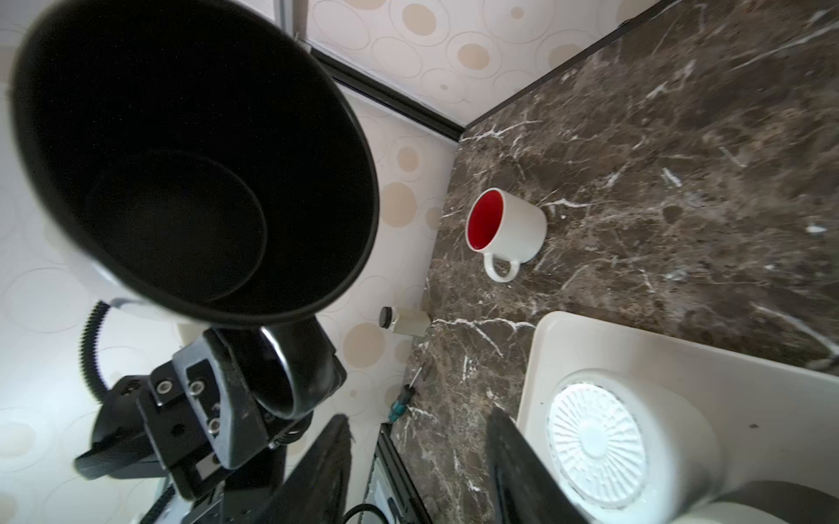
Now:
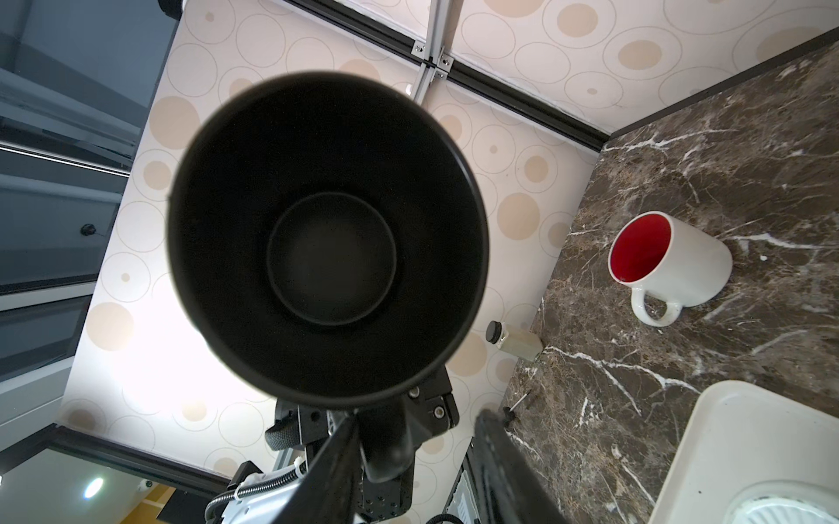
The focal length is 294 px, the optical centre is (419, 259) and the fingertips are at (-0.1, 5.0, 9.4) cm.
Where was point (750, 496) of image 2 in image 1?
[558, 390]
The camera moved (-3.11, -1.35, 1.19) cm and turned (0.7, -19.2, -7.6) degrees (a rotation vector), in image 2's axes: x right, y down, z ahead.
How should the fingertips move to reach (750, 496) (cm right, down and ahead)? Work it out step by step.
Same point in image 1: (558, 390)
Lens distortion: small
With the camera's turn undone = (558, 390) rotated by (-0.7, 19.2, 7.6) degrees = (682, 458)
Parallax in x = 682 - 750 = -68 px
Pixels from centre = 682 - 419 = 263 px
Depth = (focal length · move right - pixels from centre · move ahead) / parallax = (294 · (-3.11) - 263 · 1.19) / (-68) = (-914.34 - 312.97) / (-68) = -1227.31 / (-68) = 18.0 cm
Right of the camera ≈ 20.4 cm
Down from the camera ≈ 13.6 cm
From the fingertips = (right, down, depth) - fingertips = (20.4, 13.6, 18.0) - (-0.1, 5.0, 9.4) = (20.5, 8.6, 8.6) cm
If I closed now, would that point be between the fingertips? no
